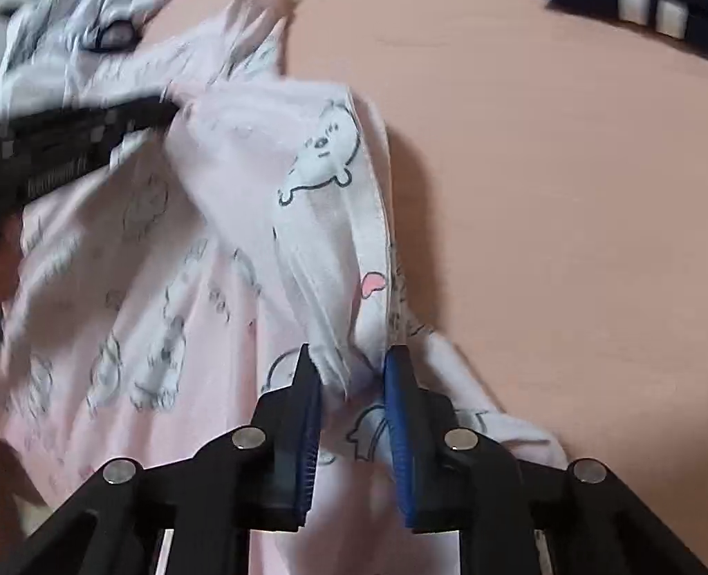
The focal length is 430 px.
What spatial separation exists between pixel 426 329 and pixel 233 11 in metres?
0.230

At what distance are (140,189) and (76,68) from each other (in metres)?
0.258

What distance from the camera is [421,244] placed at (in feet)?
0.403

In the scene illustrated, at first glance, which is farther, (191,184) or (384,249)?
(191,184)

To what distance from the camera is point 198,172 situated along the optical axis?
0.173m

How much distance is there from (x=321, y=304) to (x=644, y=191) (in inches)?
3.77

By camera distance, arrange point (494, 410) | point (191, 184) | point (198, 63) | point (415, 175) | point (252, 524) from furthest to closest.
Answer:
point (198, 63) → point (191, 184) → point (415, 175) → point (494, 410) → point (252, 524)

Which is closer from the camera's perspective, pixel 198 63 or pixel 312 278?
pixel 312 278

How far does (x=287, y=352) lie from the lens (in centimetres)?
13.1

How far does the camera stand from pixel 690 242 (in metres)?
0.087

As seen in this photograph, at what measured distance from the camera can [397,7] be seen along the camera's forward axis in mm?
162

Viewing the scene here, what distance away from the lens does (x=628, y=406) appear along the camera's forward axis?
8.4cm

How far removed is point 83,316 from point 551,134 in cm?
22.9

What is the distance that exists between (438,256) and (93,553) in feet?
0.355

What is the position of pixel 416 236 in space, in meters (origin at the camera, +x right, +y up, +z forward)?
(0.018, 0.015, 0.124)

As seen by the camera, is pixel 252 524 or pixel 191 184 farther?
pixel 191 184

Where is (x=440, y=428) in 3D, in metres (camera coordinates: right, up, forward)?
(0.017, -0.028, 0.081)

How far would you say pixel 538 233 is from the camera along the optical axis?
107mm

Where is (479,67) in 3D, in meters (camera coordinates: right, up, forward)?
(0.045, 0.077, 0.132)

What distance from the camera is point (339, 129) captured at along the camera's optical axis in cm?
12.7

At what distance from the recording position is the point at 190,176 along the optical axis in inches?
6.89

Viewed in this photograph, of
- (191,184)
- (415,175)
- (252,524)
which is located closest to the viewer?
(252,524)

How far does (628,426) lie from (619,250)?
45 millimetres
